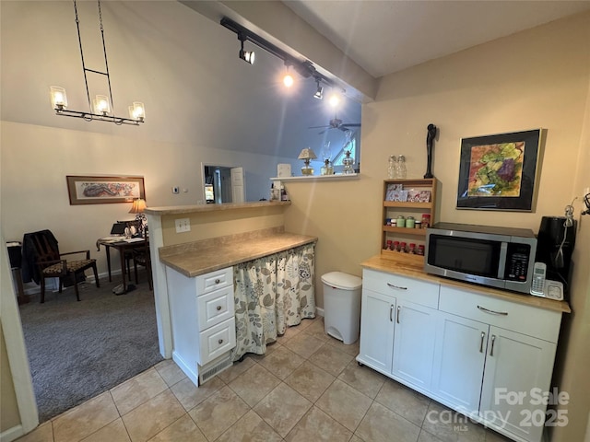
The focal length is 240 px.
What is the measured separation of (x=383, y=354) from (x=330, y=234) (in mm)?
1215

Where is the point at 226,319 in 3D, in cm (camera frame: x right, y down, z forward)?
(-54, 78, 184)

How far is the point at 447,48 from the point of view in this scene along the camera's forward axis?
1700 millimetres

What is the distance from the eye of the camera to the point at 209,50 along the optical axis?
10.6 ft

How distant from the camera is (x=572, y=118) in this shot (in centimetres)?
141

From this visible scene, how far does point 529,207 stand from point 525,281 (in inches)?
21.4

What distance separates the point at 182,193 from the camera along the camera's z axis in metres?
4.96

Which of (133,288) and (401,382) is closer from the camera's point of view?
(401,382)

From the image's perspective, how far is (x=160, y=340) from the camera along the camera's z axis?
2.09m

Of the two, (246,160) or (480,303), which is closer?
(480,303)

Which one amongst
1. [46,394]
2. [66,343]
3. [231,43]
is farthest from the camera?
[231,43]

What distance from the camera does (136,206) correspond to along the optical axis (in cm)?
401

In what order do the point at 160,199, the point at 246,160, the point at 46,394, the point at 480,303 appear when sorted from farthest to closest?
1. the point at 246,160
2. the point at 160,199
3. the point at 46,394
4. the point at 480,303

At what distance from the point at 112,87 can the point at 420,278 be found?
435 cm

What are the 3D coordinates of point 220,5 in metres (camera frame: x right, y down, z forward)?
(-0.33, -0.97, 1.05)

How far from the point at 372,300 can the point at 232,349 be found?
48.7 inches

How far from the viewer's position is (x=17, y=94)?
9.44ft

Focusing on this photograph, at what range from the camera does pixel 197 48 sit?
3.17 m

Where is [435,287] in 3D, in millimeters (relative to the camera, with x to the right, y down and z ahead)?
(942, 448, 1576)

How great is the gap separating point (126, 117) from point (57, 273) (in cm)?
243

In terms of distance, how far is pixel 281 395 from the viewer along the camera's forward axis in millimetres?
1702

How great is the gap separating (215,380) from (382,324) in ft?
4.52

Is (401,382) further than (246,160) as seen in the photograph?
No
